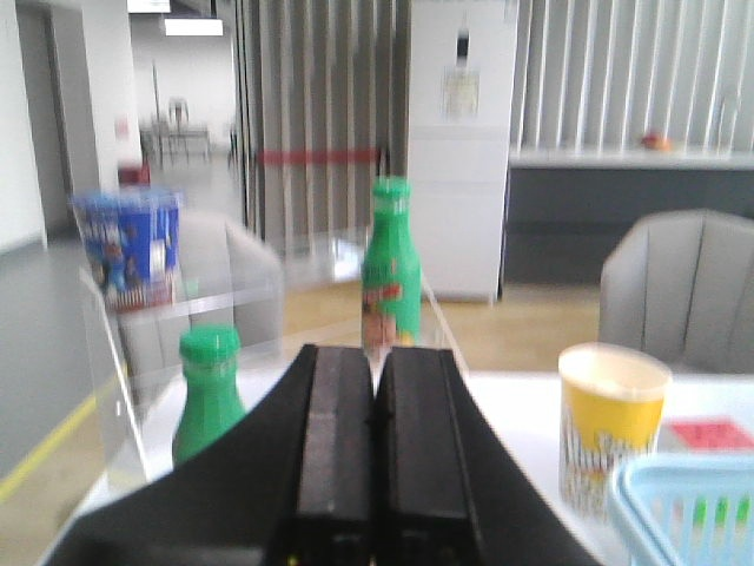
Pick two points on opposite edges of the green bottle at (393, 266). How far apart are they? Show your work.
True size: about 6.1 cm
Endpoints: (363, 266), (420, 266)
Size in the image = 420 - 363 = 57 px
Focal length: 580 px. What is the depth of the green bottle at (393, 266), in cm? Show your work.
Distance = focal length * true size / size in the image = 580 * 6.1 / 57 = 62.1 cm
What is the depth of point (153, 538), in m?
0.060
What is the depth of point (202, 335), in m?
0.439
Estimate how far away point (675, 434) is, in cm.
69.0
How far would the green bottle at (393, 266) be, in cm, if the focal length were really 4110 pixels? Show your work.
Distance = focal length * true size / size in the image = 4110 * 6.1 / 57 = 439.8 cm
